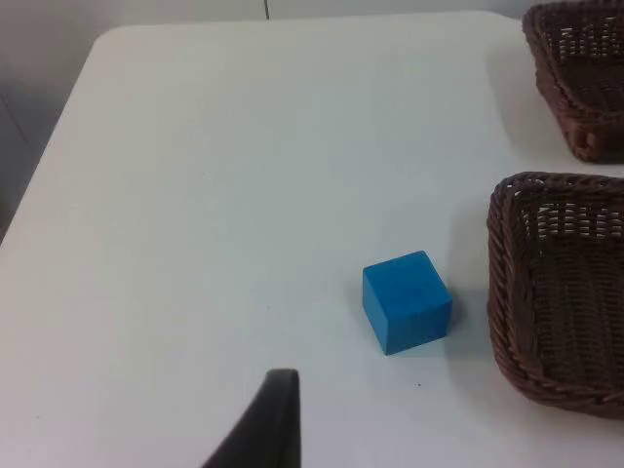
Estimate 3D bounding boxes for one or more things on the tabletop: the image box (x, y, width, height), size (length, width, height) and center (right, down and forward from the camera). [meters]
1. blue cube: [363, 252, 89, 103], [0.052, 0.049, 0.049], [0.067, 0.054, 0.436] m

